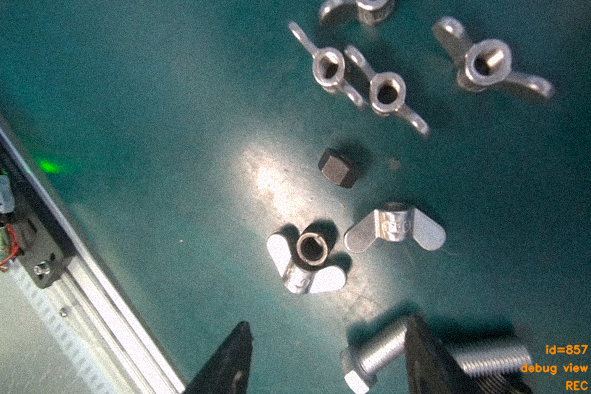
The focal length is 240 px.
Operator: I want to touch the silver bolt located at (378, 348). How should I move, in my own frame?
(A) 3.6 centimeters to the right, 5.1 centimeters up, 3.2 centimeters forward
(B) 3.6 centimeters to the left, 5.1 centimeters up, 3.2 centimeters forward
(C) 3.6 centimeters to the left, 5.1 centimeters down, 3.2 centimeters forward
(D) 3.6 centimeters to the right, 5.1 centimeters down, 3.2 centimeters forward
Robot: D
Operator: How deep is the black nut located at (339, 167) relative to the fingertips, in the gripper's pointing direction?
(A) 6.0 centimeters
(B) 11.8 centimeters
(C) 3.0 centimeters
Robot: A
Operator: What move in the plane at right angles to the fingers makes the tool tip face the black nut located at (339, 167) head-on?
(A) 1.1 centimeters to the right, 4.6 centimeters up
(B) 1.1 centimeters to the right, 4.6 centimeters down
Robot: A
